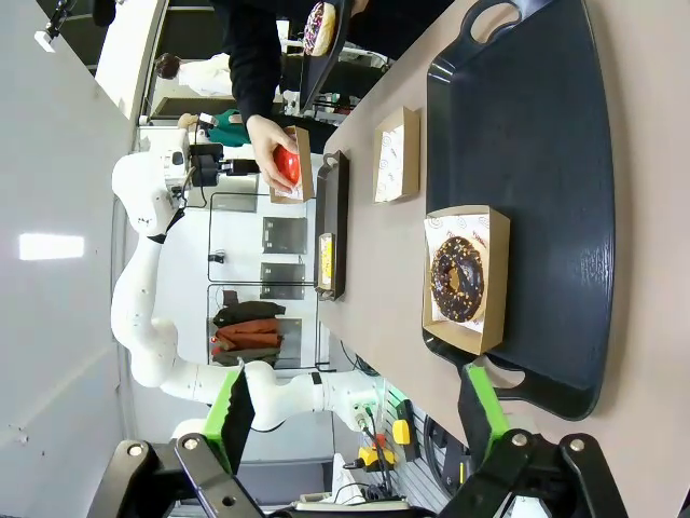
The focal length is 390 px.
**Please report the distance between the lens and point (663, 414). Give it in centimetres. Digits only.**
19.0

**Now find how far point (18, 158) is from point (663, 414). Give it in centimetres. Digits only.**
281.1

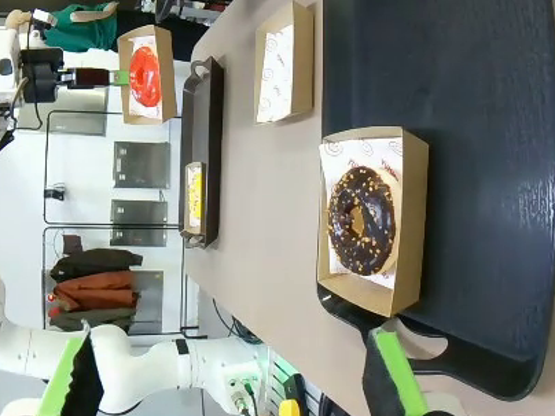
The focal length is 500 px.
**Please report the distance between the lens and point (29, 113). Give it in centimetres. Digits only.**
371.8

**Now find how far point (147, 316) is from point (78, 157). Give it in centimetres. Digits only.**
151.1

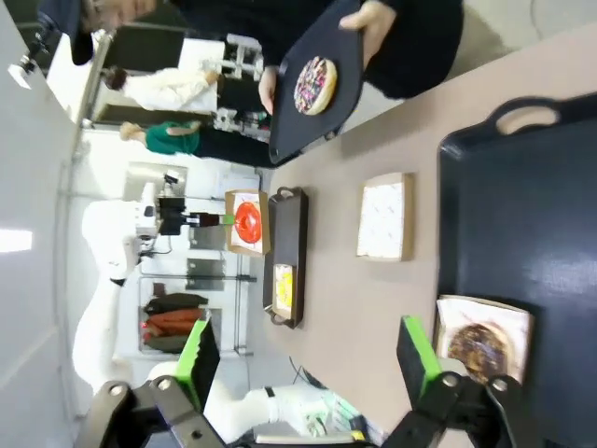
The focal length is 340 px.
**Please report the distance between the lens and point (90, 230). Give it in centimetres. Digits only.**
64.3

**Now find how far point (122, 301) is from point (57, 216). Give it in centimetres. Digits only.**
126.3

